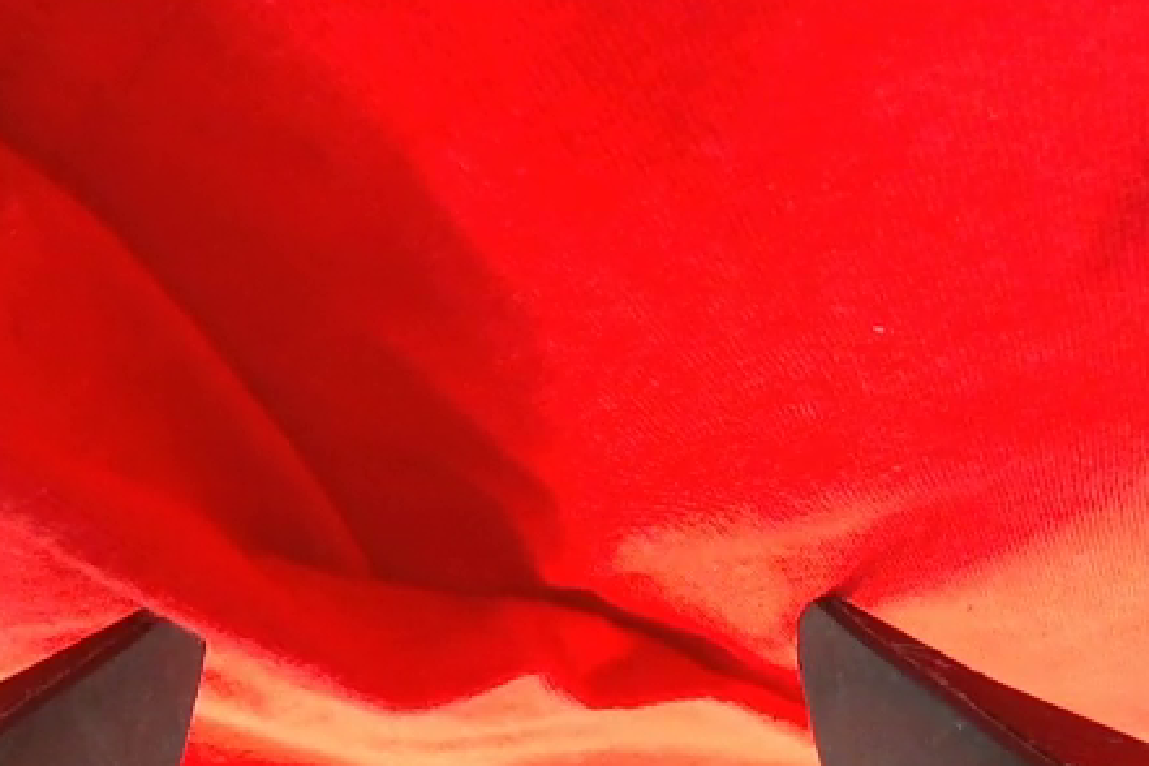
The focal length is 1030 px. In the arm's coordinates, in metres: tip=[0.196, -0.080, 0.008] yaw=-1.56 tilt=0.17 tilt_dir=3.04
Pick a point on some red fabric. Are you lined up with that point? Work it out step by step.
Red fabric: at (379, 379)
Going straight down, the gripper lands at: (491, 616)
Gap right in the picture ≈ -0.011 m
Gap up in the picture ≈ 0.051 m
Picture right, in the arm's axes = (cos(yaw), sin(yaw)) = (cos(-1.56), sin(-1.56)) = (0.011, -1.000)
Picture up, in the arm's axes = (-sin(yaw), cos(yaw)) = (1.000, 0.011)
Move = gap right × picture right + gap up × picture up = -0.011 × (0.011, -1.000) + 0.051 × (1.000, 0.011) = (0.051, 0.012) m
Target = tip + move = (0.196, -0.080) + (0.051, 0.012) = (0.247, -0.068) m
Length of the move = √(0.051² + 0.012²) = 0.052 m
Lined up (within 0.02 m)? 0.052 ≥ 0.02, so no
